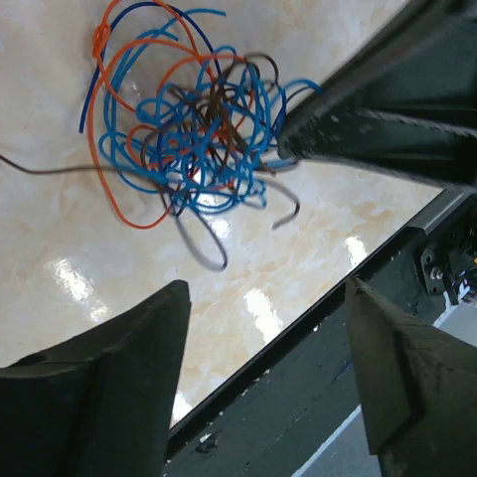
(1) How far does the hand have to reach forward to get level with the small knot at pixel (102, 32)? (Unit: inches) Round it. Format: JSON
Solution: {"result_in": 5}
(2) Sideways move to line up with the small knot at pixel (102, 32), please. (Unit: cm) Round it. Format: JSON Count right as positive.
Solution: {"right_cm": -8}
